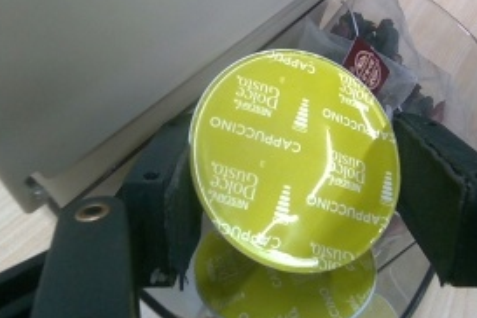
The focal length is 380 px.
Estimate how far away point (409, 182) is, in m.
0.088
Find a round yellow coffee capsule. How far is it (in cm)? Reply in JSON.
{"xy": [294, 158], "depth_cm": 8.2}
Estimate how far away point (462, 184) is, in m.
0.069
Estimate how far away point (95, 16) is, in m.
0.072
